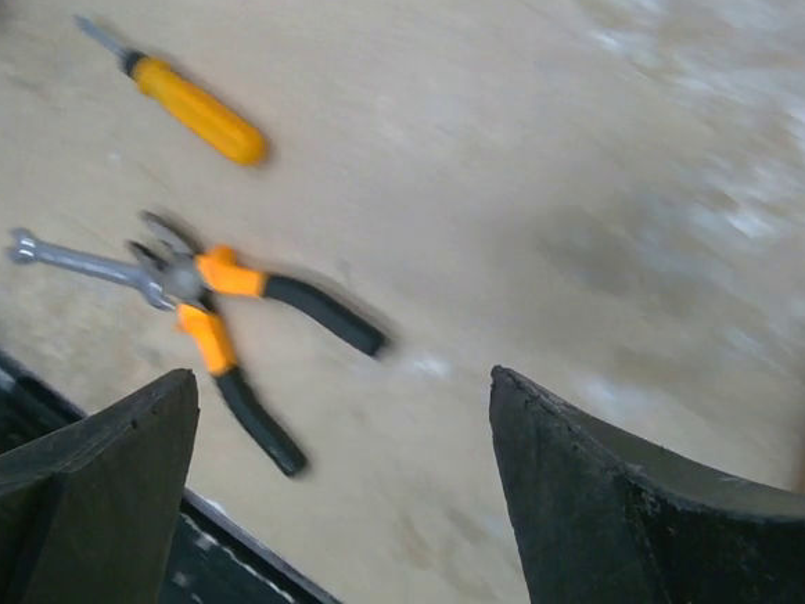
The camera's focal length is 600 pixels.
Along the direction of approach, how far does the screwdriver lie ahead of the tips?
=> roughly 15.0 centimeters
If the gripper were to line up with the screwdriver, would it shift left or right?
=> left
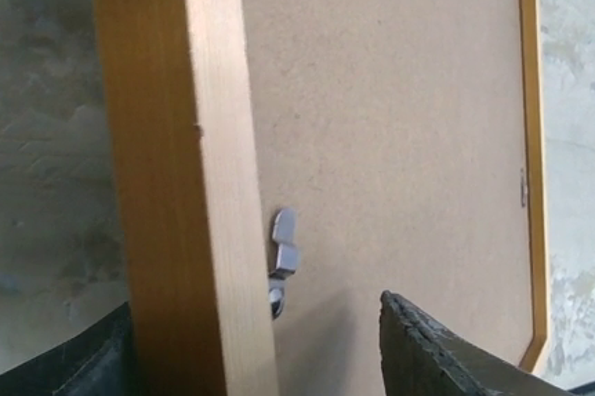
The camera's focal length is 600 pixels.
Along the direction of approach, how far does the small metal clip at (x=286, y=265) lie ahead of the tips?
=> roughly 0.9 centimeters
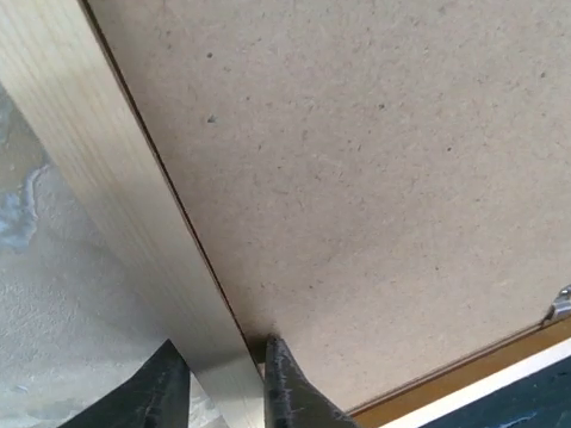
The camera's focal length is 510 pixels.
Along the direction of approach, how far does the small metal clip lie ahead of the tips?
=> roughly 3.5 centimeters
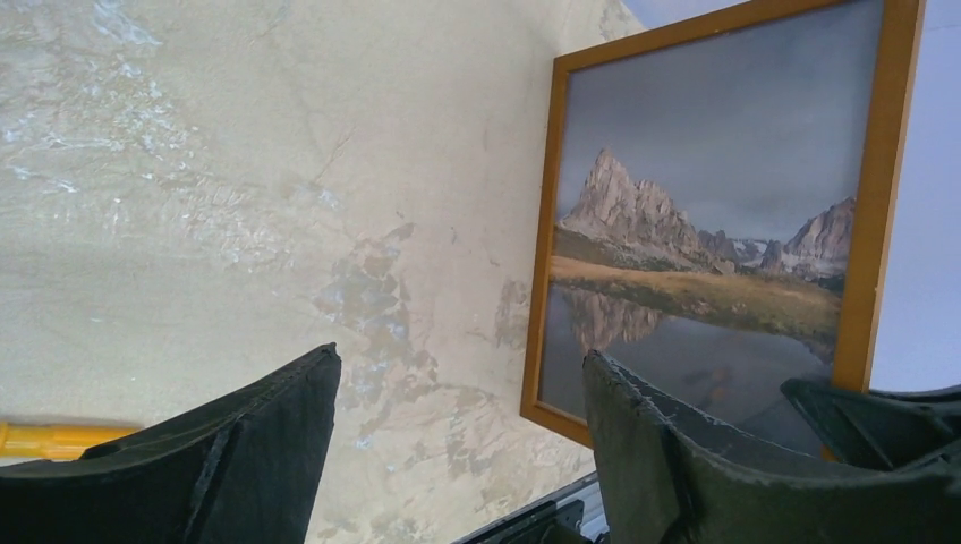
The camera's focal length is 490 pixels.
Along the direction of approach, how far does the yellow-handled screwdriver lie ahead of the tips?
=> roughly 2.5 centimeters
